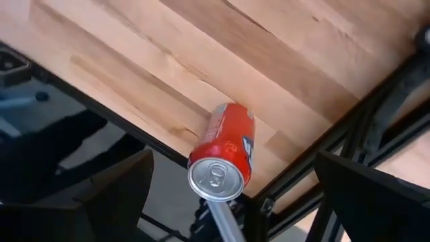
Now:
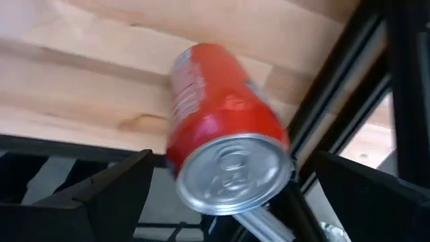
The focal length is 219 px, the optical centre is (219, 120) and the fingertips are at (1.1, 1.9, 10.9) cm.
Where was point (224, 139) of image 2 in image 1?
[218, 159]
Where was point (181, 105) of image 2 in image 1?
[207, 135]
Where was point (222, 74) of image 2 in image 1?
[234, 128]
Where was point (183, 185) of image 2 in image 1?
[191, 172]
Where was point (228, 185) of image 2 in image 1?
[211, 182]
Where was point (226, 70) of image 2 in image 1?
[237, 126]
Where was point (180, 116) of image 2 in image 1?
[204, 140]
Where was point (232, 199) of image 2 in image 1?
[211, 191]
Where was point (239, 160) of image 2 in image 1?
[221, 172]
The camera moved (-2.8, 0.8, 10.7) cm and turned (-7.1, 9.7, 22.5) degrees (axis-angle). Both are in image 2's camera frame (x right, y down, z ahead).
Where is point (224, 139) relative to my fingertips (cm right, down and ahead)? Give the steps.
Match in image 1: (218, 159)
Lens distortion: small
Corrected for the turn = (218, 159) rotated by (7.1, -9.7, -22.5) degrees = (192, 137)
Parallax in x = 192 - 224 = -32 px
Pixels from centre = 192 - 219 = -27 px
Depth = (focal length × move right - pixels from centre × move ahead) / parallax = (219 × (-2.8) - (-27) × 10.7) / (-32) = (-613.2 - (-288.9)) / (-32) = -324.3 / (-32) = 10.1 cm
Right of the camera = (x - centre x) × depth / focal length = (224 - 219) × 10.1 / 219 = 0.2 cm
Down from the camera = (y - centre y) × depth / focal length = (139 - 120) × 10.1 / 219 = 0.9 cm
Offset = (right, down, depth) - fingertips = (0.2, 0.9, 10.1) - (1.1, 1.9, 10.9) = (-0.9, -1.0, -0.8) cm
Between the fingers? maybe
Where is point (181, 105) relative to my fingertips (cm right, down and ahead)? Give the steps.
Match in image 1: (207, 135)
Lens distortion: small, but the parallax is too slight for a reliable depth
Depth ≈ 11.4 cm
Right of the camera = (x - centre x) × depth / focal length = (181 - 219) × 11.4 / 219 = -2.0 cm
Down from the camera = (y - centre y) × depth / focal length = (105 - 120) × 11.4 / 219 = -0.8 cm
Offset = (right, down, depth) - fingertips = (-2.0, -0.8, 11.4) - (1.1, 1.9, 10.9) = (-3.1, -2.7, 0.5) cm
Between the fingers? no
